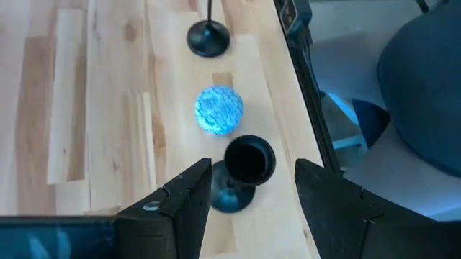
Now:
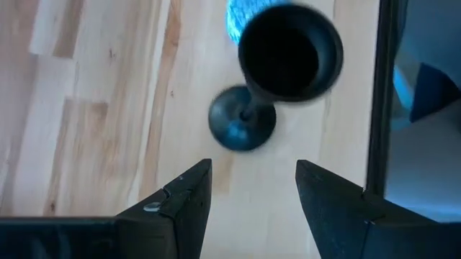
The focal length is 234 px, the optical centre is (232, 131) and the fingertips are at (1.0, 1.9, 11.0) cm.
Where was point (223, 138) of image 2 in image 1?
[219, 205]
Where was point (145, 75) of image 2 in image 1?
[145, 176]
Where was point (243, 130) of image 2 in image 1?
[232, 195]
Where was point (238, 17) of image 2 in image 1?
[206, 117]
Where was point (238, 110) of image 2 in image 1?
[225, 180]
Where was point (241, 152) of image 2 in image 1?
[236, 212]
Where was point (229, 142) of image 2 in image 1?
[225, 206]
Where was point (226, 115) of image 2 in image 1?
[217, 186]
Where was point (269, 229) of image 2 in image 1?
out of view
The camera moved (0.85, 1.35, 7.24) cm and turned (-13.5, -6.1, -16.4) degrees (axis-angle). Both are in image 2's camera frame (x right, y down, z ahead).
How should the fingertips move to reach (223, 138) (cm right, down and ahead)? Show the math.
Same point in image 1: (219, 205)
Lens distortion: small
Corrected for the turn = (219, 205) rotated by (13.5, 6.1, 16.4) degrees = (232, 145)
Shift in x = 232 - 223 = 9 px, too small to triangulate
Estimated depth ~ 22.9 cm
Right of the camera = (x - centre x) * depth / focal length = (223 - 232) * 22.9 / 234 = -0.9 cm
Down from the camera = (y - centre y) * depth / focal length = (138 - 131) * 22.9 / 234 = 0.7 cm
From the fingertips = (right, down, depth) - fingertips = (-0.9, 0.7, 22.9) - (1.0, 1.9, 11.0) = (-1.9, -1.2, 11.9) cm
Would closing now pinch that exact spot? no
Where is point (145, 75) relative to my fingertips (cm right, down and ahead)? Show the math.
Same point in image 1: (145, 176)
Lens distortion: small
Corrected for the turn = (145, 176) rotated by (13.5, 6.1, 16.4) degrees = (172, 99)
Shift in x = 172 - 145 = 27 px
Pixels from centre = 172 - 232 = -60 px
Depth = (focal length * move right - pixels from centre * move ahead) / shift = (234 * 0.85 - (-60) * 7.24) / 27 = (198.9 - (-434.4)) / 27 = 633.3 / 27 = 23.5 cm
Right of the camera = (x - centre x) * depth / focal length = (145 - 232) * 23.5 / 234 = -8.7 cm
Down from the camera = (y - centre y) * depth / focal length = (75 - 131) * 23.5 / 234 = -5.6 cm
From the fingertips = (right, down, depth) - fingertips = (-8.7, -5.6, 23.5) - (1.0, 1.9, 11.0) = (-9.7, -7.5, 12.5) cm
Would closing now pinch that exact spot? no
